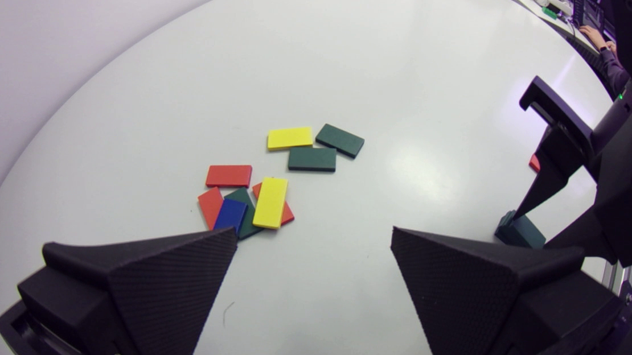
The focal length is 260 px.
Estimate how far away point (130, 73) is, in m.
0.354
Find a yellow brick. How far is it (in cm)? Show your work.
Position in the image: (289, 138)
Opposite edges: (267, 141), (311, 135)
Apparent size = √((311 - 267)² + (141 - 135)²) = 44 px
Actual size ≈ 4.2 cm
Distance = focal length · actual size / apparent size = 260 · 4.2 / 44 = 24.8 cm
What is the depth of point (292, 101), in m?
0.277
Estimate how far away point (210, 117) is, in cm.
27.3
